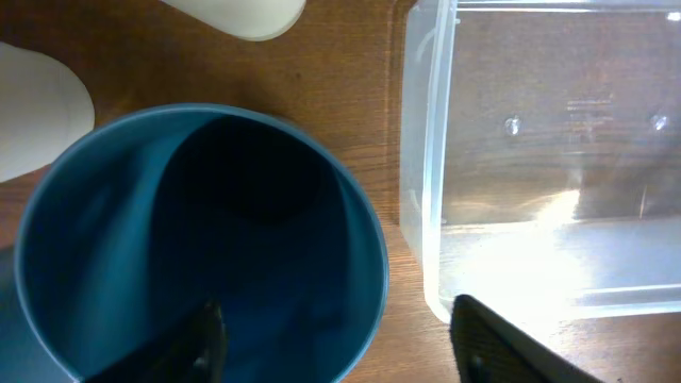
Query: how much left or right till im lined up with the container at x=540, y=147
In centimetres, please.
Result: Close to 15 centimetres to the right.
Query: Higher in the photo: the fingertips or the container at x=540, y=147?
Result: In the photo, the container at x=540, y=147 appears higher than the fingertips.
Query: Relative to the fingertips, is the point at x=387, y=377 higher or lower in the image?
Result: In the image, the point at x=387, y=377 appears lower than the fingertips.
